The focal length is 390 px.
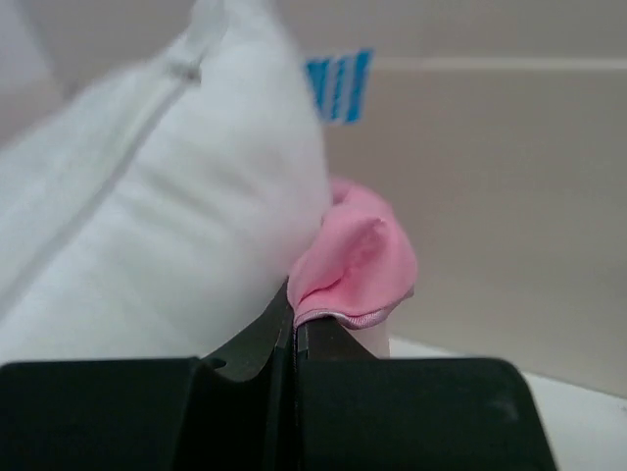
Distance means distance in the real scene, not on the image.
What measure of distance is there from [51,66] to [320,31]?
0.525m

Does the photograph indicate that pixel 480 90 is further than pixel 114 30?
No

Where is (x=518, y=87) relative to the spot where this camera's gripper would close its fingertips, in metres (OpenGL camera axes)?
(0.223, 0.180, -0.261)

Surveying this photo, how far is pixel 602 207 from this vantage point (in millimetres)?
457

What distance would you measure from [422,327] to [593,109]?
1.560 feet

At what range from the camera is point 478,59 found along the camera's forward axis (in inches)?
16.15

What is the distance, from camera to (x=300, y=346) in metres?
0.085

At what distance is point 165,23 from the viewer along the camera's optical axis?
54.6 cm

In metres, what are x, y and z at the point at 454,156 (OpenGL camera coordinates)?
(0.177, 0.104, -0.493)

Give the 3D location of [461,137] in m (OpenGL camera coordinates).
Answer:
(0.179, 0.123, -0.472)

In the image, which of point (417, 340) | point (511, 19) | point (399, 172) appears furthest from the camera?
point (417, 340)

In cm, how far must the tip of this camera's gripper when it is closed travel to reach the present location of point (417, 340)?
69.8

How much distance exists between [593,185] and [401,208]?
0.782 ft

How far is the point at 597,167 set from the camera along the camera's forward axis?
42.8cm

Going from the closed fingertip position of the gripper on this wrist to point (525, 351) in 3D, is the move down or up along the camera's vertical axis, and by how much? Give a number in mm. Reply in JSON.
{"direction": "down", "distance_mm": 180}

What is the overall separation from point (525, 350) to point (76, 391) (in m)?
0.773

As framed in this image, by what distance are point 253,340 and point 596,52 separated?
0.441 metres

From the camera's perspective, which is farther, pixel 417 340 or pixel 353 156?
pixel 417 340

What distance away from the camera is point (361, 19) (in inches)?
17.18

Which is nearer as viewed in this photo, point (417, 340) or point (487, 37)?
point (487, 37)

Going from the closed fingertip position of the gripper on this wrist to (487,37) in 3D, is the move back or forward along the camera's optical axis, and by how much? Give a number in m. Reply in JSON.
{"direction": "forward", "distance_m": 0.245}

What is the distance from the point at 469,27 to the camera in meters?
0.396

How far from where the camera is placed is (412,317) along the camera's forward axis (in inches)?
29.26

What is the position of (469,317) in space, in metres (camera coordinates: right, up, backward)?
(0.270, -0.138, -0.676)

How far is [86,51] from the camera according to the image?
25.44 inches

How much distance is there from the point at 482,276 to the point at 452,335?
0.176 m

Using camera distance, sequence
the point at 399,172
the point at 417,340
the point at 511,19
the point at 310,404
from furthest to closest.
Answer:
1. the point at 417,340
2. the point at 399,172
3. the point at 511,19
4. the point at 310,404
